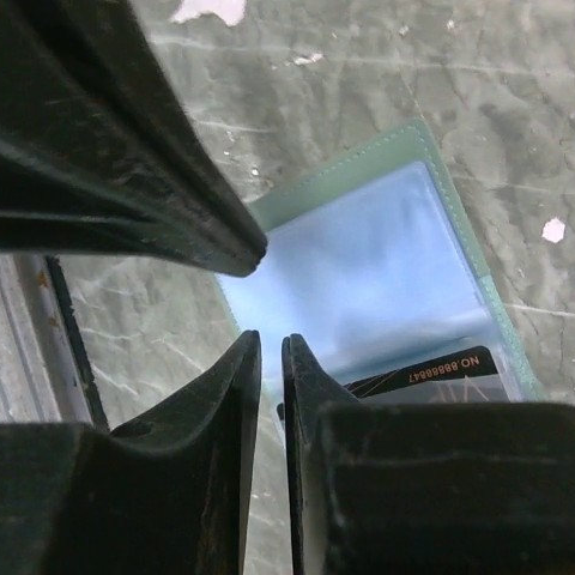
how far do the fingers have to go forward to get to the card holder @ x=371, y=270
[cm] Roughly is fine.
3 cm
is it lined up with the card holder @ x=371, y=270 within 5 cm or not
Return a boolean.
true
